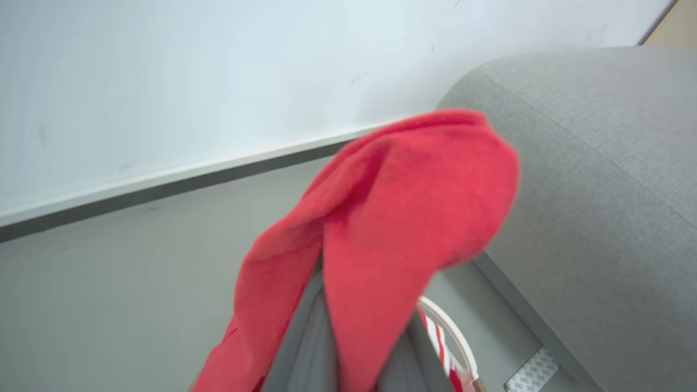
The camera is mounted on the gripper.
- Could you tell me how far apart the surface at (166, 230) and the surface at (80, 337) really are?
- 8.4 in.
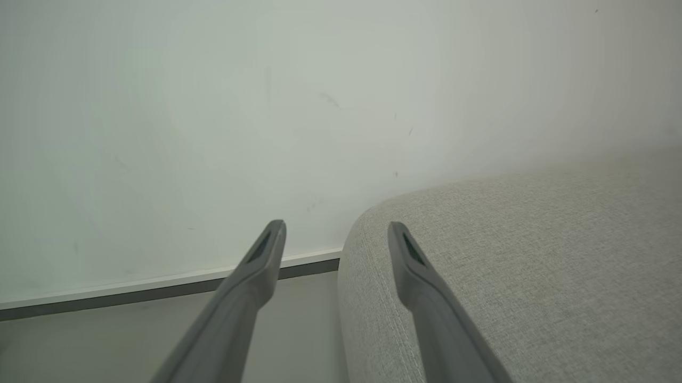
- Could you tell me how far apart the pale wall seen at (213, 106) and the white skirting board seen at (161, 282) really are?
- 17.8 in.
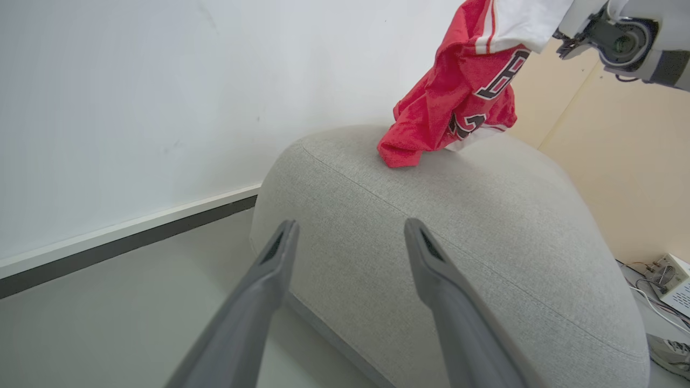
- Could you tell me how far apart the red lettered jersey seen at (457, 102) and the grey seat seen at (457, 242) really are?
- 6.6 in.
